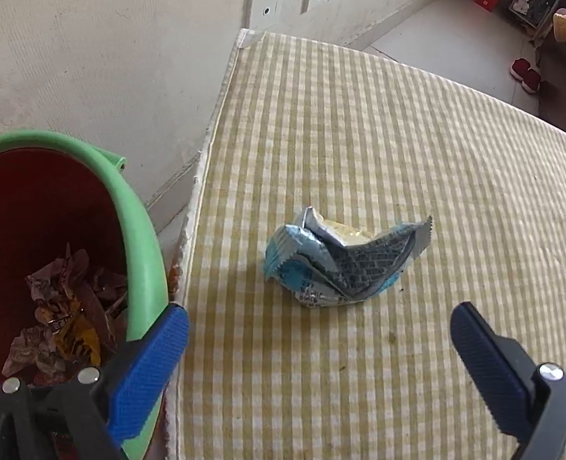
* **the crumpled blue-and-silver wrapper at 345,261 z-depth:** 14.7 cm
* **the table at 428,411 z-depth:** 15.2 cm
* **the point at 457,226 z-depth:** 20.4 cm
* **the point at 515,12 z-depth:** 139.6 cm
